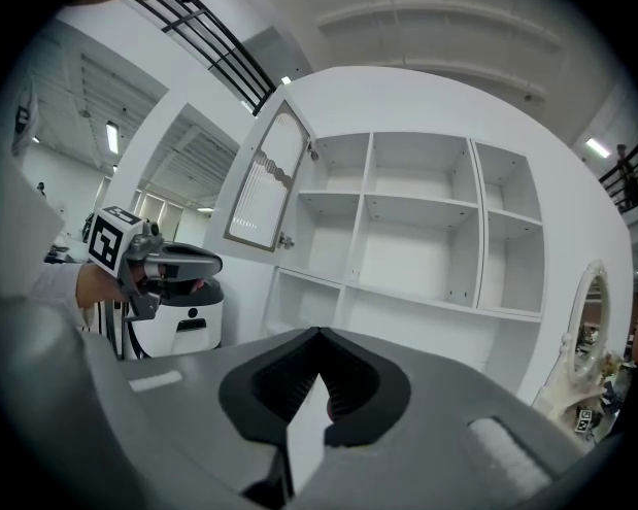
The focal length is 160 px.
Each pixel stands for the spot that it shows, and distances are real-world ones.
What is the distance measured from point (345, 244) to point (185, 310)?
85.4 cm

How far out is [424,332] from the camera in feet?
1.788

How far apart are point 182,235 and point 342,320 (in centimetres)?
567.7

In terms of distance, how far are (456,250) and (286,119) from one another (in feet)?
2.725

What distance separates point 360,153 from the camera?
67.0 centimetres

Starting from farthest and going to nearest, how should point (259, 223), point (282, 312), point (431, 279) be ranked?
point (282, 312) → point (431, 279) → point (259, 223)

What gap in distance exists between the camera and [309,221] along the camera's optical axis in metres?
0.748

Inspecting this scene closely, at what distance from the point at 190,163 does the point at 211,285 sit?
257.3 centimetres

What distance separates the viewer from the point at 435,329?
0.527 meters

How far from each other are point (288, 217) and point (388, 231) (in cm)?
44.8

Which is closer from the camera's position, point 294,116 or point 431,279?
point 294,116

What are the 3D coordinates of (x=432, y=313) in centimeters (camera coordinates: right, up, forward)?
(47.4, -24.7, 54.5)

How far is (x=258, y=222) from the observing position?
477 mm

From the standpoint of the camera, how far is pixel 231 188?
372 mm

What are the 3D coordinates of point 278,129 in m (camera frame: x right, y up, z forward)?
(-0.143, 0.445, 0.454)

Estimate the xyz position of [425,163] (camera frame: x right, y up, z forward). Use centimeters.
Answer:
(50.5, 43.8, 59.2)

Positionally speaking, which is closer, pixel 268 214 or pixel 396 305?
pixel 268 214

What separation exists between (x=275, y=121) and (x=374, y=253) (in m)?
0.665

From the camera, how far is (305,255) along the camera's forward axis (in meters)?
0.772

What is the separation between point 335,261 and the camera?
0.757 metres

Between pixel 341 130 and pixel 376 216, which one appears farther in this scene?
pixel 341 130

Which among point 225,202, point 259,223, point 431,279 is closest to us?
point 225,202

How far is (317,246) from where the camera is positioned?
2.648 ft
